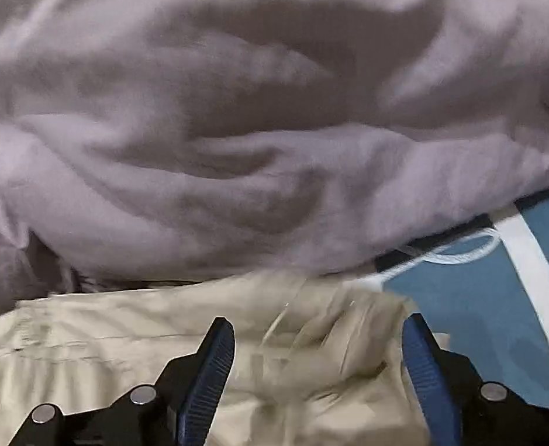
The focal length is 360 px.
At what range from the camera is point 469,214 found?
234 millimetres

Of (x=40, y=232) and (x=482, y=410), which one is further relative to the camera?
(x=40, y=232)

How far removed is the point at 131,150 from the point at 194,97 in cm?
4.8

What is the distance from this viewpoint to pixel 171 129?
181 millimetres

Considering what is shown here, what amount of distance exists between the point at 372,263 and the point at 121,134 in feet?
0.666

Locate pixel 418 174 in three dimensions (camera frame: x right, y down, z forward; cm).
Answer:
(9.4, -3.3, 22.2)

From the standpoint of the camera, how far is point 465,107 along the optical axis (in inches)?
7.74

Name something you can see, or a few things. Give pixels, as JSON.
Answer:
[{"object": "white cord", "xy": [466, 253]}]

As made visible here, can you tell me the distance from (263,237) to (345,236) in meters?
0.055

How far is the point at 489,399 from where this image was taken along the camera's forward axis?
2.50 inches

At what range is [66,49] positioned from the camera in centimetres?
15.3

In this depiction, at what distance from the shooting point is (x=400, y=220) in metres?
0.231

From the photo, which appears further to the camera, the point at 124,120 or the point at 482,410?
the point at 124,120

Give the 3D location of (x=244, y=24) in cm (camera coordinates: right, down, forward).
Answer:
(-1.7, -9.6, 15.6)

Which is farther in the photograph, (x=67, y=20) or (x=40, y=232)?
(x=40, y=232)

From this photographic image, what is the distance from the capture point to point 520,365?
18.6cm

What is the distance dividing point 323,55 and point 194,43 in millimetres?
68

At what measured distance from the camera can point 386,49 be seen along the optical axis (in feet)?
0.570
